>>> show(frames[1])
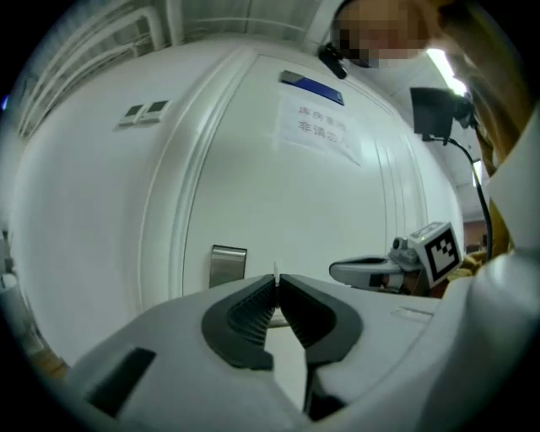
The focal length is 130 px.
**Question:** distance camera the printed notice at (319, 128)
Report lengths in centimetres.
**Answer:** about 33.9cm

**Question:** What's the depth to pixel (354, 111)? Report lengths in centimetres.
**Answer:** about 40.5cm

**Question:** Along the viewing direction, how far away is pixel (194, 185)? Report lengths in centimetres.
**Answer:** about 24.8cm

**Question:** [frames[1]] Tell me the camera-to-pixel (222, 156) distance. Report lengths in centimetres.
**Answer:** about 26.9cm

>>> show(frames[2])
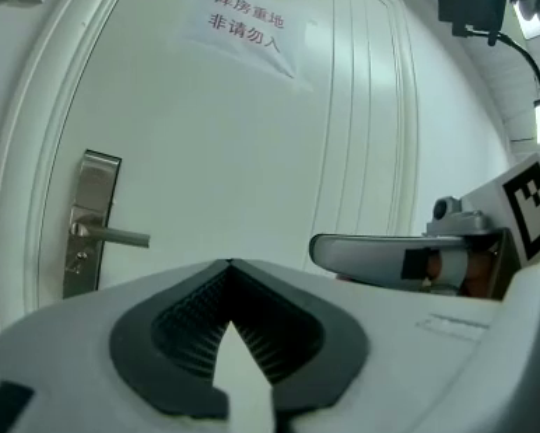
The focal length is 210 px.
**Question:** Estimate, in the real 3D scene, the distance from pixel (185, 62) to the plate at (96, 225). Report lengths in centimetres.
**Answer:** about 36.5cm

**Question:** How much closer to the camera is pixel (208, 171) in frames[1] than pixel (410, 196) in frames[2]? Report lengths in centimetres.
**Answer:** 44.1cm

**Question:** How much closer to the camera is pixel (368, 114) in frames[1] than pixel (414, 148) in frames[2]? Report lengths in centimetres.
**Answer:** 26.0cm

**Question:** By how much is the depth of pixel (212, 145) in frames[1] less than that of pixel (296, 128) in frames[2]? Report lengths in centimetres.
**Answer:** 19.4cm

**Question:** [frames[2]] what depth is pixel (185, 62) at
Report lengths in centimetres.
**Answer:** about 32.0cm

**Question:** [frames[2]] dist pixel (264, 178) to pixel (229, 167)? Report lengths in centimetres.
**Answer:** about 7.8cm

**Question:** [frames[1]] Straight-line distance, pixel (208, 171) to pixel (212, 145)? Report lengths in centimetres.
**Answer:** about 7.1cm

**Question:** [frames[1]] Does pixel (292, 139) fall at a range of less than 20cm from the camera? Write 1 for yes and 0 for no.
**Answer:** 0

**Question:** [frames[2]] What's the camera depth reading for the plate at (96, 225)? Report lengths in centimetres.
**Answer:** about 30.3cm

